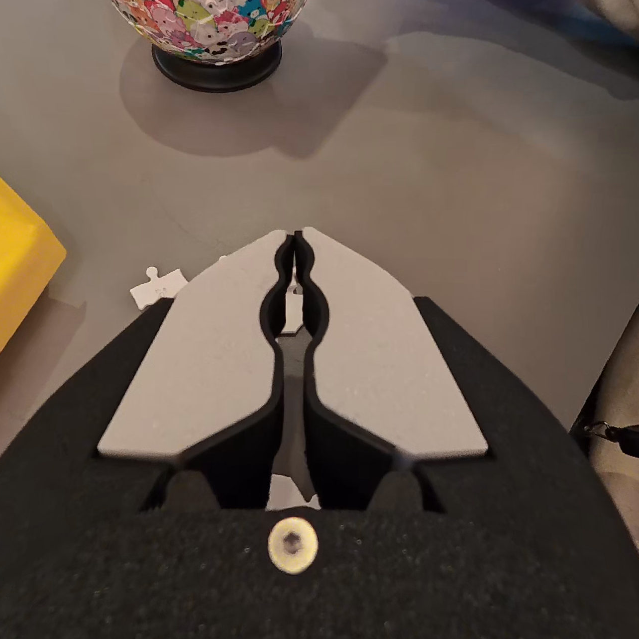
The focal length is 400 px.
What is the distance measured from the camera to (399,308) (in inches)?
3.68

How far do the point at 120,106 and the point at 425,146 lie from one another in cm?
19.9

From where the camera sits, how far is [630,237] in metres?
0.249

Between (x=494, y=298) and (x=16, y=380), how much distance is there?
238 mm

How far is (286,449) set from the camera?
18.8cm

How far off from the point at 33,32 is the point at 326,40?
0.209 meters

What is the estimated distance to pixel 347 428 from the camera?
0.070 meters

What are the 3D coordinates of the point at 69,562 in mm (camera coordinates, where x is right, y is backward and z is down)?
(-30, -50, 27)

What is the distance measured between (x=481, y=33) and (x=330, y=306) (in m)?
0.330

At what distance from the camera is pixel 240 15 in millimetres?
187

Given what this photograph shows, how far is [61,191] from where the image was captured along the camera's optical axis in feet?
0.697

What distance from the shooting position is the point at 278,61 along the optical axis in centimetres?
25.9

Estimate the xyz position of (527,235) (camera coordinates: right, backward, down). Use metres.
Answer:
(0.121, -0.240, -0.053)

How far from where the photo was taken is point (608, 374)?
25.5 cm

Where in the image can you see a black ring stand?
[216,69]
